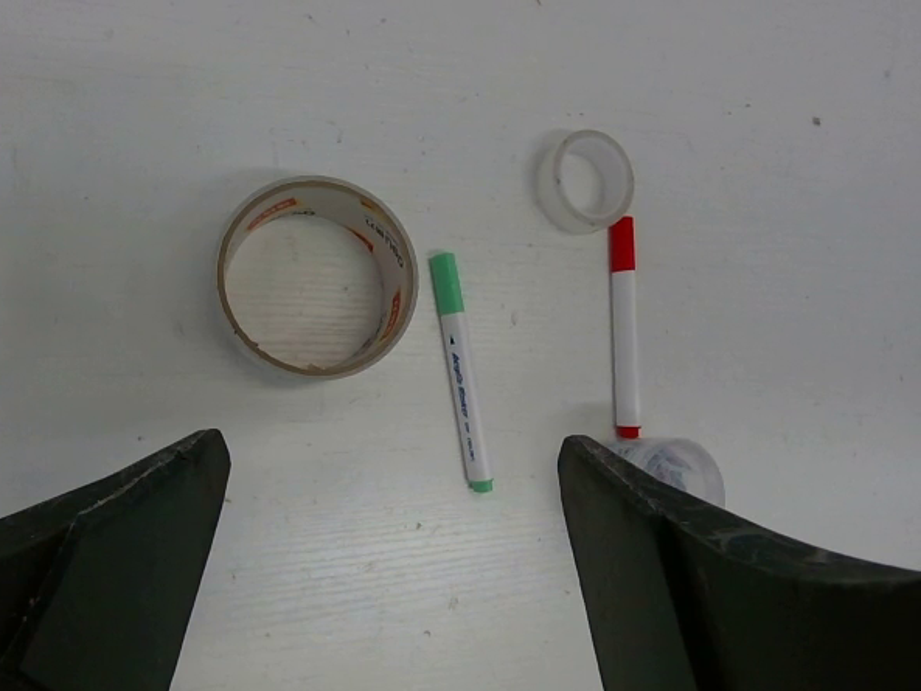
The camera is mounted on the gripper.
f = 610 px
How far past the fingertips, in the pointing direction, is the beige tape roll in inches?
5.9 inches
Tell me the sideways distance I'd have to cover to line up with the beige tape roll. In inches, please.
1.2 inches left
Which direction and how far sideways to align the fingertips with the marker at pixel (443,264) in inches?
0.8 inches right
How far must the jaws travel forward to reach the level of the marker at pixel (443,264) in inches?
6.1 inches
